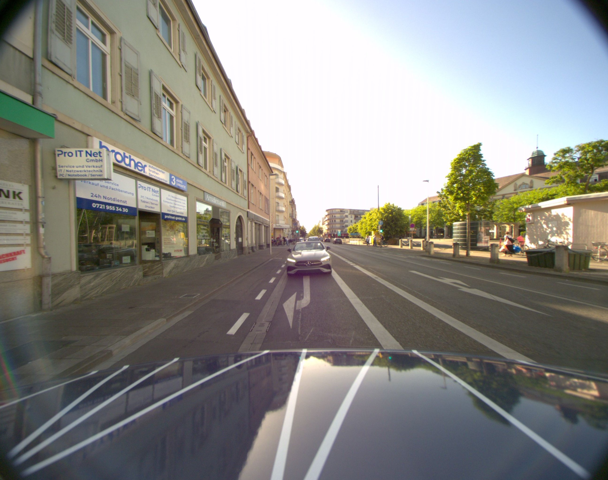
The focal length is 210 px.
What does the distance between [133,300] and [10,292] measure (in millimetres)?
1956

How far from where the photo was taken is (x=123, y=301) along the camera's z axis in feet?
17.3

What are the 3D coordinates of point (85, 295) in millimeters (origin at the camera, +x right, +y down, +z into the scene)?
(-5091, 1240, 4942)

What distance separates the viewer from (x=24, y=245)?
3.90 meters

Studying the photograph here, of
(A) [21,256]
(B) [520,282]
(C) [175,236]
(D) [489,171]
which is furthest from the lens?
(D) [489,171]

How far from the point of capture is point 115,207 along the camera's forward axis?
5857 millimetres

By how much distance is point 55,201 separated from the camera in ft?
14.5

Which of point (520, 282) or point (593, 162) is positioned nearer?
point (520, 282)

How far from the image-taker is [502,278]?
7.56 meters

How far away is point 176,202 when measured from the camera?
8543mm

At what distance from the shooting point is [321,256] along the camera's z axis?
8881 mm

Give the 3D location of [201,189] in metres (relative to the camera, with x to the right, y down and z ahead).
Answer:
(-5.14, -2.63, 10.61)

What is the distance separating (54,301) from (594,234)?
1033 inches

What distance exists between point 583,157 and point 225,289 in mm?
31560

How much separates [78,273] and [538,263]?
1634cm

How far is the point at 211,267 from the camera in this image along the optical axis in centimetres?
1112

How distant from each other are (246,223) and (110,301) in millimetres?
13591

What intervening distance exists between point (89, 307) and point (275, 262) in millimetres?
9858

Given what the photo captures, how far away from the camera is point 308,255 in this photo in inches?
344

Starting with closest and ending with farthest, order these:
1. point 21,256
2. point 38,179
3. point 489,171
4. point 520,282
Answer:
point 21,256 < point 38,179 < point 520,282 < point 489,171

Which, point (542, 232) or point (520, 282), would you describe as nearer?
point (520, 282)

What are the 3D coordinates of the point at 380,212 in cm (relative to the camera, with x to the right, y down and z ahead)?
(1289, -503, 3643)

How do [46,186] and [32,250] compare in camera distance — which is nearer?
[32,250]
